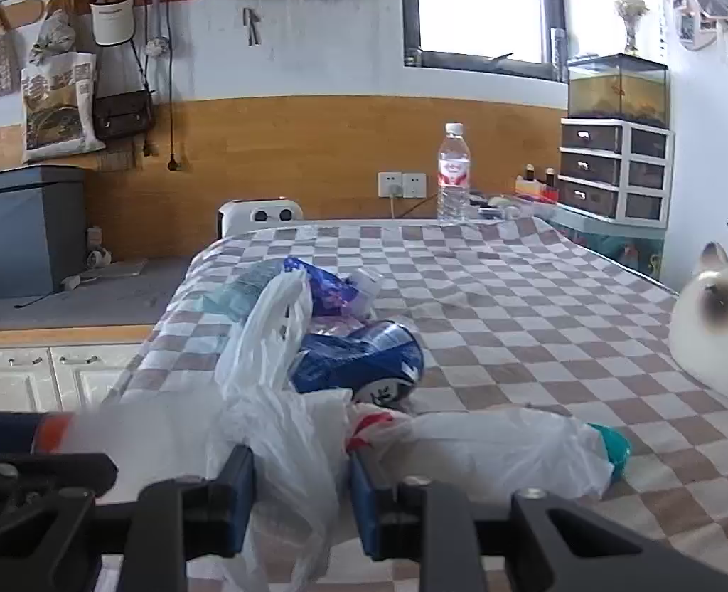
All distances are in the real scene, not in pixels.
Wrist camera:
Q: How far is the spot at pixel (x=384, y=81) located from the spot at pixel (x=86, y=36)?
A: ~1.02m
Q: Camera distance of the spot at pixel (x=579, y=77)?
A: ~1.46m
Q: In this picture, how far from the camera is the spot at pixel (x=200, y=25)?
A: ~1.54m
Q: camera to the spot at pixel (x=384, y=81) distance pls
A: ~1.69m
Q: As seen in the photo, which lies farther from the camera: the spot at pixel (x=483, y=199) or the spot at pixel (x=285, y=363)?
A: the spot at pixel (x=483, y=199)
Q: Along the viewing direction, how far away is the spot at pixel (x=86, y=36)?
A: ~1.44m
